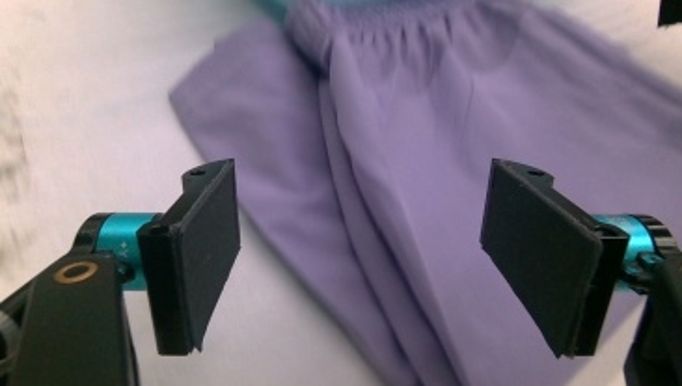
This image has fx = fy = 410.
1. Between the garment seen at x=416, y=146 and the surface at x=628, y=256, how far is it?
11.8 centimeters
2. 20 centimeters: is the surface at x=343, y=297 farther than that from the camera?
no
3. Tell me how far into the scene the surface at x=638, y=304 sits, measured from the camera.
14.8 centimeters
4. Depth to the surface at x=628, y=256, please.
7.4 centimeters
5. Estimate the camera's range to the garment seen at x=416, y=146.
18.7 centimeters
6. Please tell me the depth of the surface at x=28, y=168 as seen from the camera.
15.3 centimeters
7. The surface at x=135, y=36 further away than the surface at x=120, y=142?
yes
